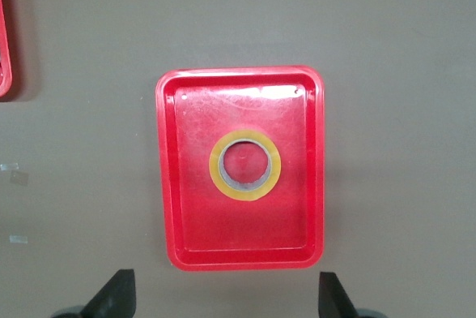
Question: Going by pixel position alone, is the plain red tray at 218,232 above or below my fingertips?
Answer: above

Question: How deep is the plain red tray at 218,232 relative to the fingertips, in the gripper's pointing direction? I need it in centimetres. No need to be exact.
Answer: 38

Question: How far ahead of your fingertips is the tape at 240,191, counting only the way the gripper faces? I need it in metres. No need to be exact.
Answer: 0.33

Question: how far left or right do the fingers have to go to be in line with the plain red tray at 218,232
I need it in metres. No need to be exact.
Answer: left by 0.04

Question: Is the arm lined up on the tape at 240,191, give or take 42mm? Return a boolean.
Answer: true

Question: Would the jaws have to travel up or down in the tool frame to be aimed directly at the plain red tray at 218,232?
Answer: down

